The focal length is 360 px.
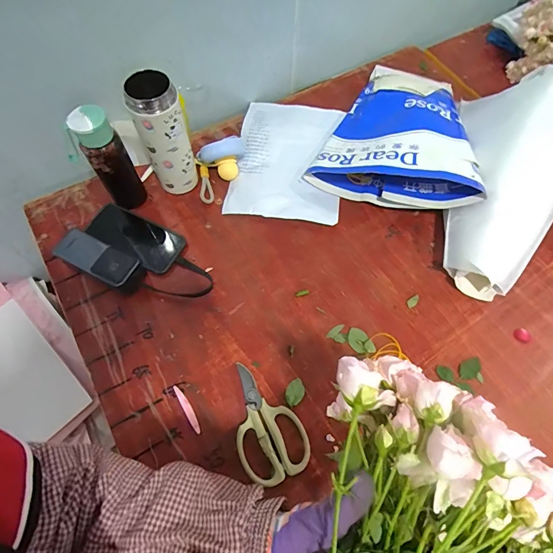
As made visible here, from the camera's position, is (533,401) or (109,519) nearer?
(109,519)

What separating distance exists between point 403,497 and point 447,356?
342mm

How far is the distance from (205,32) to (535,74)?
603mm

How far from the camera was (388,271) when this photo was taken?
611 millimetres

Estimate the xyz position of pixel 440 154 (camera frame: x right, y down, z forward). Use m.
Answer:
(0.272, -0.203, 0.605)

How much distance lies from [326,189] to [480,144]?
28.2 cm

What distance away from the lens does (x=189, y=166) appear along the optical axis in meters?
0.637

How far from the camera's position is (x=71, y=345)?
773mm

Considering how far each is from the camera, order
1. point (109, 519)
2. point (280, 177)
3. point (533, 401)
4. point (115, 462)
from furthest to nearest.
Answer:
point (280, 177) > point (533, 401) > point (115, 462) > point (109, 519)

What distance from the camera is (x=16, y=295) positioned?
0.843 m

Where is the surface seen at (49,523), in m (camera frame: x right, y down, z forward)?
(-0.174, 0.189, 0.279)

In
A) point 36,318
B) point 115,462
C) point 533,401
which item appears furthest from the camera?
point 36,318

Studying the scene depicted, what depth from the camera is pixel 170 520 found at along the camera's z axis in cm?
29.7

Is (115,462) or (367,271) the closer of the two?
(115,462)

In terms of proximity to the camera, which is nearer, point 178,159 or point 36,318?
point 178,159

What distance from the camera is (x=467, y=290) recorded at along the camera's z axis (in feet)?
1.923

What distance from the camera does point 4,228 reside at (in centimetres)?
77.9

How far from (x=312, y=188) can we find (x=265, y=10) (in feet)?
1.020

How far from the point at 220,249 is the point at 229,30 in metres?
0.364

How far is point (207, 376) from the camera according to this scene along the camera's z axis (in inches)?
21.27

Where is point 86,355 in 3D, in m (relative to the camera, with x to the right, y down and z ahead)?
(-0.289, 0.120, 0.557)

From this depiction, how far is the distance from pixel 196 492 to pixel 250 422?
19.0 centimetres

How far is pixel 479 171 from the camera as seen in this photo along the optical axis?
0.619 metres
